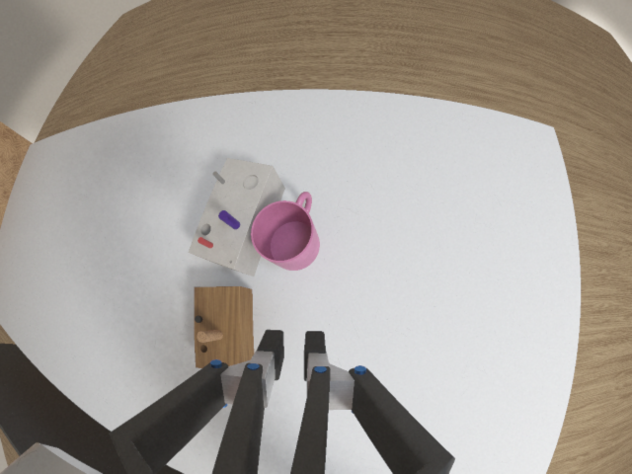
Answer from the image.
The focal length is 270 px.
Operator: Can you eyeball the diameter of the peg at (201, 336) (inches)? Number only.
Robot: 0.6
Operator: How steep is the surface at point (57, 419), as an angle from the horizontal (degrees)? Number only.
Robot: 90
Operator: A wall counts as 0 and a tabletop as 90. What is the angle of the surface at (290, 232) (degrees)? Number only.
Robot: 90
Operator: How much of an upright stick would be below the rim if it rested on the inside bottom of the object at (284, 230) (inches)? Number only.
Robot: 3.0
